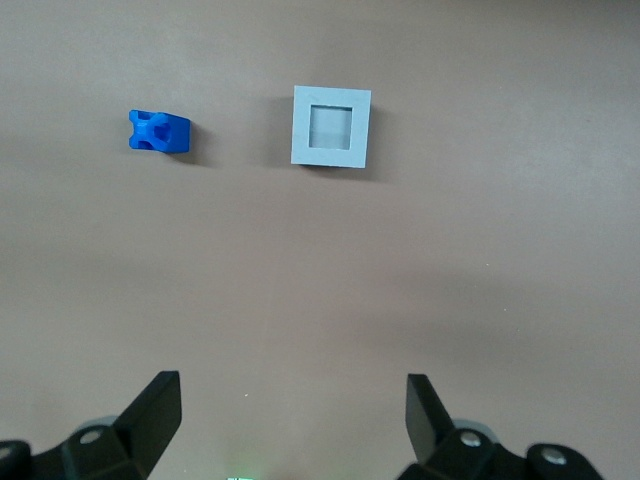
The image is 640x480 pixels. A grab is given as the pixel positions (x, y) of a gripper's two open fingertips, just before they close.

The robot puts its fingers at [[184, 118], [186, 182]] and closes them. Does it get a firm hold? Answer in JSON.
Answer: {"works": false, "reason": "misses"}

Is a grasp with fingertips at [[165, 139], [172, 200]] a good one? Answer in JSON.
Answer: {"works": false, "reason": "finger_hits_object"}

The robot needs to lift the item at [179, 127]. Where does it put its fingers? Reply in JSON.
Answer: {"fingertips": [[153, 105], [155, 155]]}

